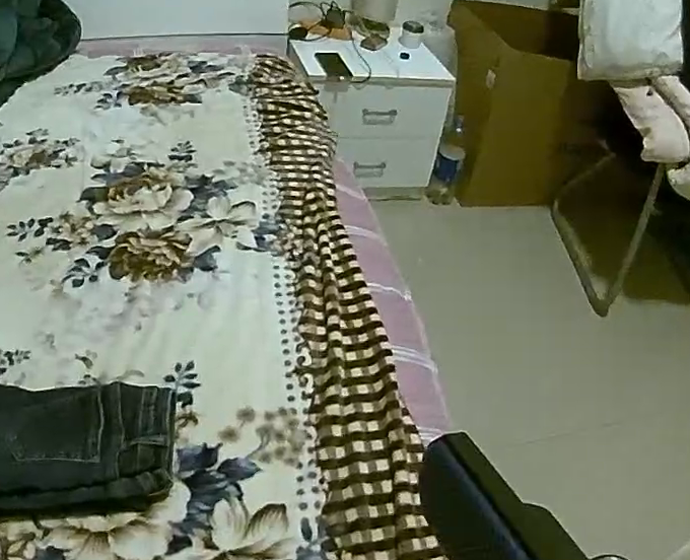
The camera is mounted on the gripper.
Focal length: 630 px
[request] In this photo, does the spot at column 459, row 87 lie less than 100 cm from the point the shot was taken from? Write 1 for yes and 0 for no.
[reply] 0
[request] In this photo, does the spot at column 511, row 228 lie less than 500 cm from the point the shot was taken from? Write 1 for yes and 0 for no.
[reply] 1
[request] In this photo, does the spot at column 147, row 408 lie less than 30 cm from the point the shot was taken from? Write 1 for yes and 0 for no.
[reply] 0
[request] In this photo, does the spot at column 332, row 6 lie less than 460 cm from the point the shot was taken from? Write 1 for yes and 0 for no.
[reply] 1
